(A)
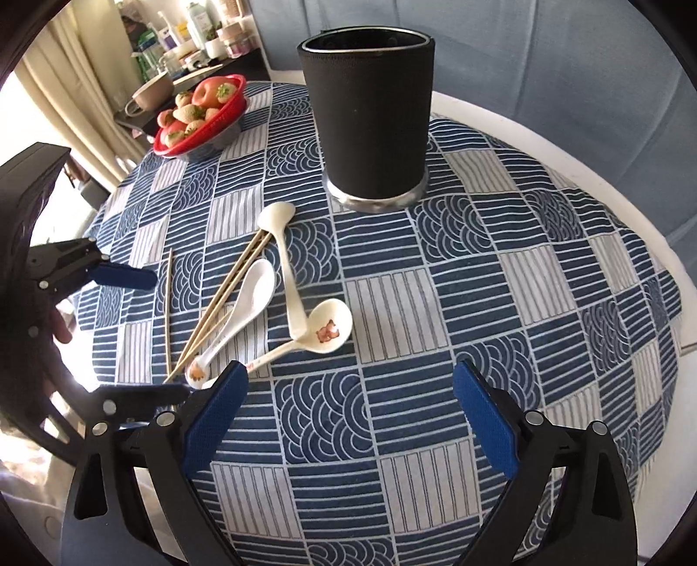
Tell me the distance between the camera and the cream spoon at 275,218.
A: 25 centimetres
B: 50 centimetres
A
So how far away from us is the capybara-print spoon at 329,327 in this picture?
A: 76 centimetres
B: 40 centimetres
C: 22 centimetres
C
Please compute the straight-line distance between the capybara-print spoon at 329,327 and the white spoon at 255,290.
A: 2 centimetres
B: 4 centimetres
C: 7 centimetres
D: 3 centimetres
C
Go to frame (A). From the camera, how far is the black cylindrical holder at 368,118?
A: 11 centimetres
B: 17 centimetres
B
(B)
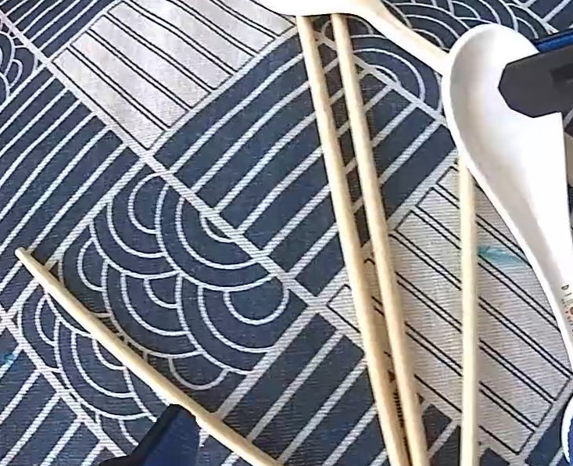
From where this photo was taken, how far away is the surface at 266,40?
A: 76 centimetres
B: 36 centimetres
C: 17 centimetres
C
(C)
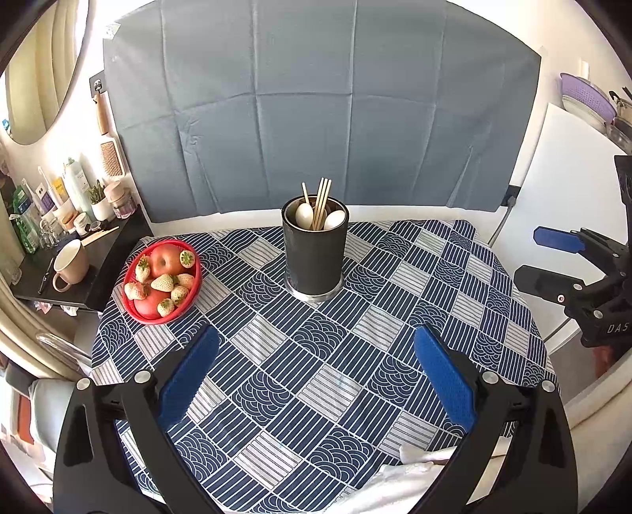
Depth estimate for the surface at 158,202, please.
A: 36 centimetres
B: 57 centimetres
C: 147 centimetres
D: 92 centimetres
B
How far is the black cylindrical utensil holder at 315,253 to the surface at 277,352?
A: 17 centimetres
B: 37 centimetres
A
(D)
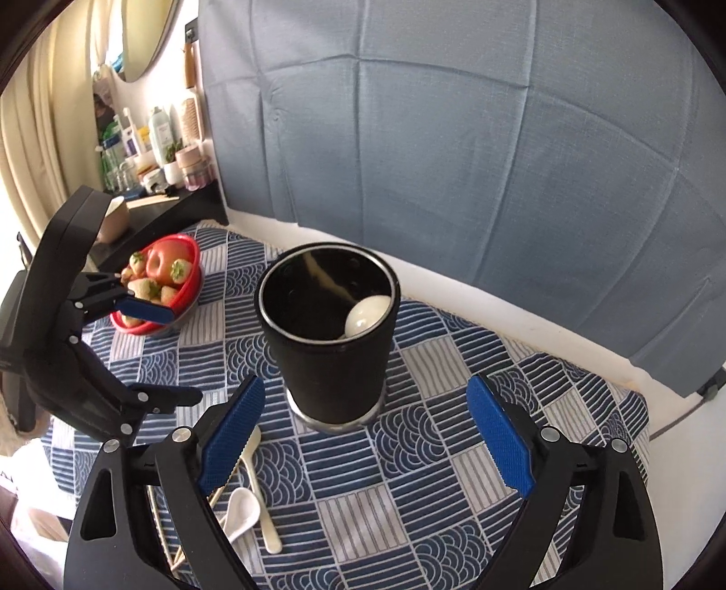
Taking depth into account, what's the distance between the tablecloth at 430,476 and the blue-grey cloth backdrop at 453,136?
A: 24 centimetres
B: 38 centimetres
B
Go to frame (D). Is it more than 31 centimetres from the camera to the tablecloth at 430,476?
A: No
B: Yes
A
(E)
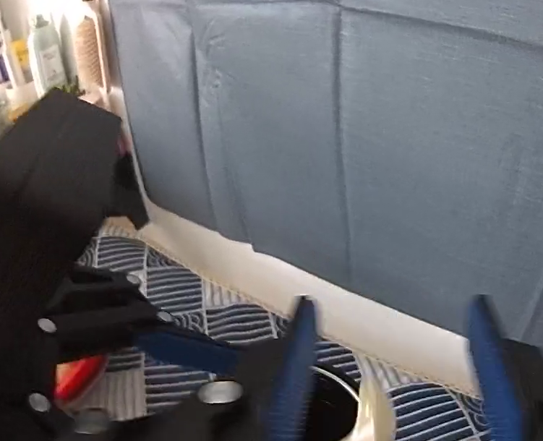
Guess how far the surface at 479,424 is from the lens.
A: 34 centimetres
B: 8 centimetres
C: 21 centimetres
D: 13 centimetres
A
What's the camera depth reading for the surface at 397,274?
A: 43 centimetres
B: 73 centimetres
A
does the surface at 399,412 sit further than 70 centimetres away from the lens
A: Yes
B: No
B
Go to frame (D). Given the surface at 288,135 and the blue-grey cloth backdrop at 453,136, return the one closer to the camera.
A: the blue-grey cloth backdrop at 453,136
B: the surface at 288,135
A
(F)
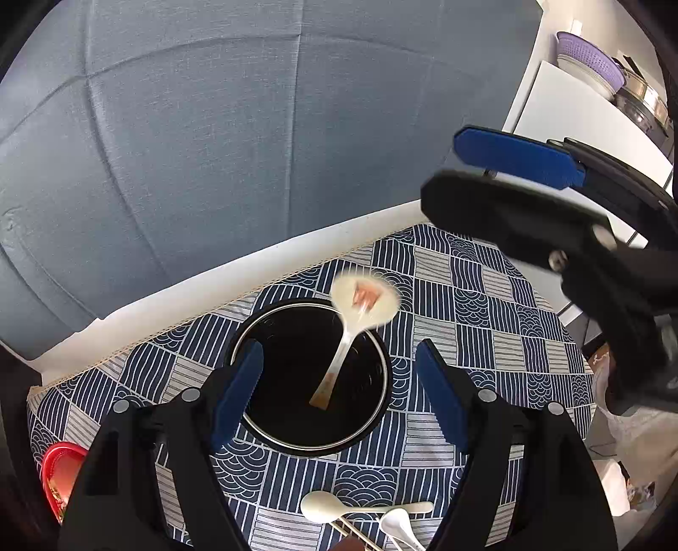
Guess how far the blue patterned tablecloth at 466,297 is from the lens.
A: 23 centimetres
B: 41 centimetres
B
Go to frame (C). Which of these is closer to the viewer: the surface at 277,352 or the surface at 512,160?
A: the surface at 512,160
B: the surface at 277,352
B
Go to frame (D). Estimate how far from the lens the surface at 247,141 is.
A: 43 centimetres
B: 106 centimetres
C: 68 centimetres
A
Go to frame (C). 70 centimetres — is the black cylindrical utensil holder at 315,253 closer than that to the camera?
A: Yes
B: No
A
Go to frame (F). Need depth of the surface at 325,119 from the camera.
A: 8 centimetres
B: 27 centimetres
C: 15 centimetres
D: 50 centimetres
B
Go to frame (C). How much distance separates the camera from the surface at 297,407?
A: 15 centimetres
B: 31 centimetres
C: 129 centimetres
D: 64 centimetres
B
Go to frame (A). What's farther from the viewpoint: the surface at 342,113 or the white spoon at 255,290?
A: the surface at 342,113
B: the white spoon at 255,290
B
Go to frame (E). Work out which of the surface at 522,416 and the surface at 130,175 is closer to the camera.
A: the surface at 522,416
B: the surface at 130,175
A
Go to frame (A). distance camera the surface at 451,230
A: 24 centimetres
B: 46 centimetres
A
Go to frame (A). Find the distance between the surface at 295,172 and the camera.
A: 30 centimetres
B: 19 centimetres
A
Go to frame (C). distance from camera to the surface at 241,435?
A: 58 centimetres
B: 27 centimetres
B
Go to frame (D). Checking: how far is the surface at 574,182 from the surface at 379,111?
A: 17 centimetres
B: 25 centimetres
B
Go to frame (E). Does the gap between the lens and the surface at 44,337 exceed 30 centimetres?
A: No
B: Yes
A
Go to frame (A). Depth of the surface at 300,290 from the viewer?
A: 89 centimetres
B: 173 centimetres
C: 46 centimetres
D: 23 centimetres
D
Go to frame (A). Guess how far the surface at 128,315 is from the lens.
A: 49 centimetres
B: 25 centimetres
B
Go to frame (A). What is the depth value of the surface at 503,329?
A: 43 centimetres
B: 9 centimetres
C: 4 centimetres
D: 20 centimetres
D
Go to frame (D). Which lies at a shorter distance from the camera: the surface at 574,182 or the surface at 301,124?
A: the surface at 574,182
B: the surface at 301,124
A
